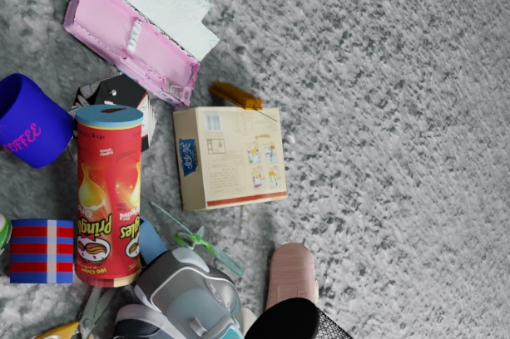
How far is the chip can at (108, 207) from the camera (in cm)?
95.0
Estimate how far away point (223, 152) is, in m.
1.178
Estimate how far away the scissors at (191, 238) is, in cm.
110.5
